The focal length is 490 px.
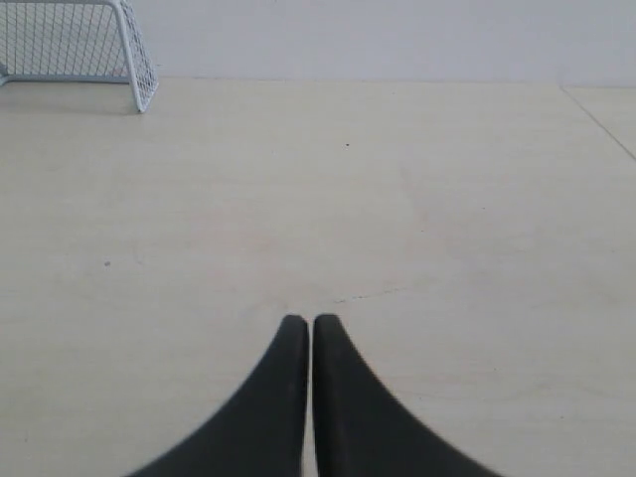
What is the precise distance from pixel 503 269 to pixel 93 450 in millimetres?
296

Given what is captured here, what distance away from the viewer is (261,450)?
0.208 feet

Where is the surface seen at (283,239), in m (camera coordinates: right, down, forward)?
(-0.026, 0.018, 0.397)

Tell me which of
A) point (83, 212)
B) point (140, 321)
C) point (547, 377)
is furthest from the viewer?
point (83, 212)

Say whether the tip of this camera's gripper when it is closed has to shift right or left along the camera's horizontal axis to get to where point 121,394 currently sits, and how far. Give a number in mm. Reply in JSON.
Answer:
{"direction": "left", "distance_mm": 112}

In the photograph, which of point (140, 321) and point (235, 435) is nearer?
point (235, 435)

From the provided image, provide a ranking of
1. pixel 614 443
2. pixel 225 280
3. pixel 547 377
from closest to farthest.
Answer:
pixel 614 443 < pixel 547 377 < pixel 225 280

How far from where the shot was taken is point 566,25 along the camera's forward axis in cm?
61.0

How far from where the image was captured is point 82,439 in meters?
0.264

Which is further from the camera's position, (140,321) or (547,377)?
(140,321)

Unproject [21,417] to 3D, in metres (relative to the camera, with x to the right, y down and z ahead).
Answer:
(-0.163, 0.111, 0.272)

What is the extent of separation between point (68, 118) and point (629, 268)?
0.564 m

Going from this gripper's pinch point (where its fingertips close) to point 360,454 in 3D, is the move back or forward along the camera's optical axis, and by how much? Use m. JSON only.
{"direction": "back", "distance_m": 0.057}

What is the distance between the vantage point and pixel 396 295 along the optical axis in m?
0.351

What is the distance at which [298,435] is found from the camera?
0.232ft

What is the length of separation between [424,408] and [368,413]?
0.754ft

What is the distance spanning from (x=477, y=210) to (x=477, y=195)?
0.024m

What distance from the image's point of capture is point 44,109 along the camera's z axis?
22.28 inches

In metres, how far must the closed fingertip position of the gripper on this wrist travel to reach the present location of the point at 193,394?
0.194

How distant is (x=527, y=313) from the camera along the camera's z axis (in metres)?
0.342

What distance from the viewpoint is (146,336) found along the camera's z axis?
31.8 centimetres

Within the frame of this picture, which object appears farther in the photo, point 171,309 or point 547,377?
point 171,309

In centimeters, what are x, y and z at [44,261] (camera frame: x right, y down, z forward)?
(-20.4, 3.3, 37.0)

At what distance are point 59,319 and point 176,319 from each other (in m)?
0.077

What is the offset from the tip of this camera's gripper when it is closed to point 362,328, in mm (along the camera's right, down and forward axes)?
(31, 42, 207)

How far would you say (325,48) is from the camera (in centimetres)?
62.6

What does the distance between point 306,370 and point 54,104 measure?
596 millimetres
